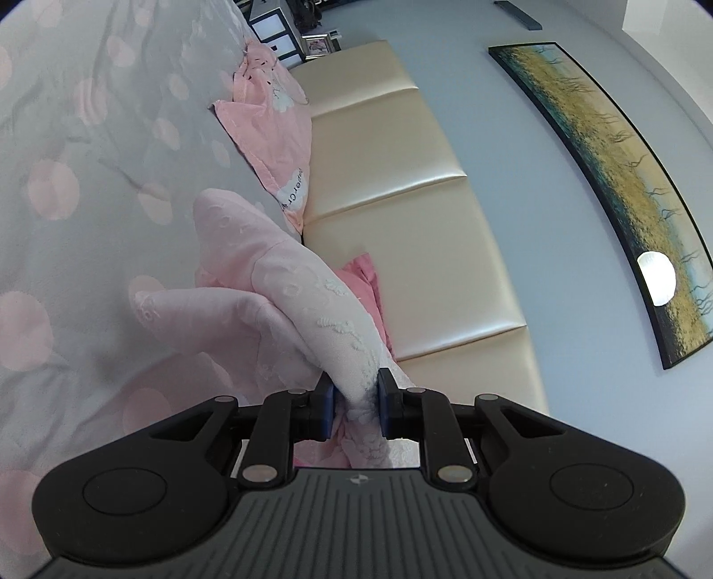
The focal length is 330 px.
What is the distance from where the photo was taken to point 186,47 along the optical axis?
498mm

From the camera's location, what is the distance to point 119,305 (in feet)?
0.92

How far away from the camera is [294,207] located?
898 millimetres

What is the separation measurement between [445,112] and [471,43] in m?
0.58

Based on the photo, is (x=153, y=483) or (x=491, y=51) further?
(x=491, y=51)

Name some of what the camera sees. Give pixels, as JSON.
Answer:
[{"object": "bed", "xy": [80, 147]}]

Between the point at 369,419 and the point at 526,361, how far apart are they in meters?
0.71

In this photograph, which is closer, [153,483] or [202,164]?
[153,483]

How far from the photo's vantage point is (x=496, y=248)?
2.645 ft

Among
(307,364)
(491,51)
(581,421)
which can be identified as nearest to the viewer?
(307,364)

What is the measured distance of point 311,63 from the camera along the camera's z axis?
48.86 inches

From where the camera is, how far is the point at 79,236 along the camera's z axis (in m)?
0.24

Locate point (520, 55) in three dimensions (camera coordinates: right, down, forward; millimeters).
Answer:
(721, -1086, 1080)

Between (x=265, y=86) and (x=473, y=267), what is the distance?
0.73 meters

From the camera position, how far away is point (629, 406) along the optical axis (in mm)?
665

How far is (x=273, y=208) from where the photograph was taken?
0.81 m

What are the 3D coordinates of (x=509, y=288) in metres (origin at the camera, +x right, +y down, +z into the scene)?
(0.369, -0.023, 0.771)

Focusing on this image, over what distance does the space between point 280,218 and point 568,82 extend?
1296 mm
